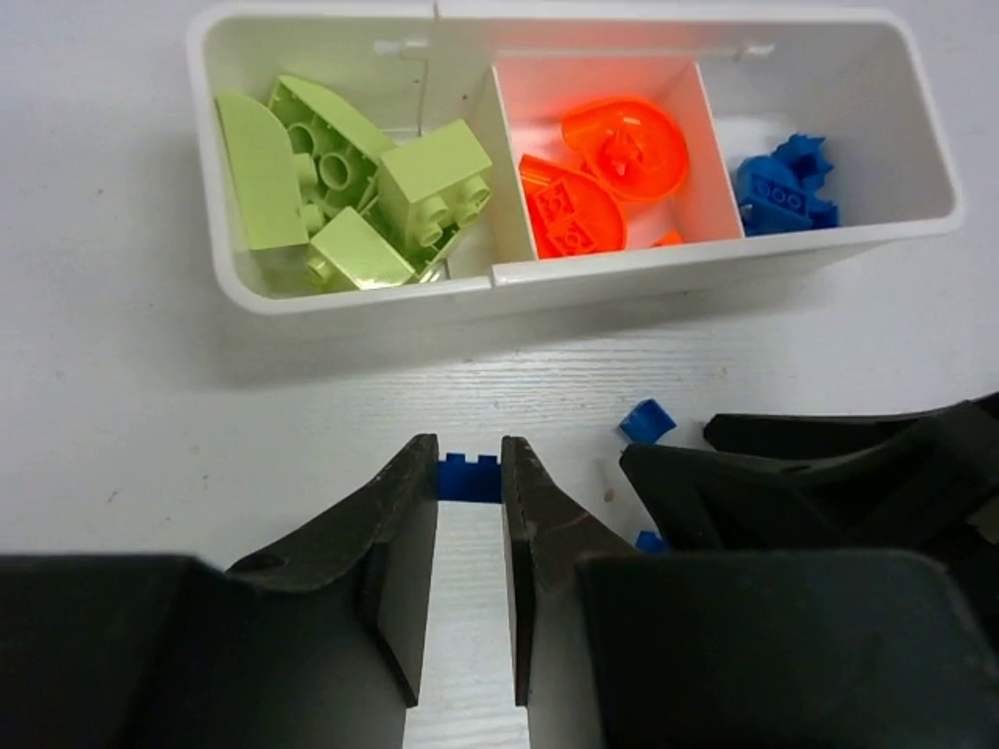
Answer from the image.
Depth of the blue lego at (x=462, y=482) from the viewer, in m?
0.147
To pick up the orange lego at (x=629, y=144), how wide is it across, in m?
0.052
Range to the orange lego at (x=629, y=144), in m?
0.254
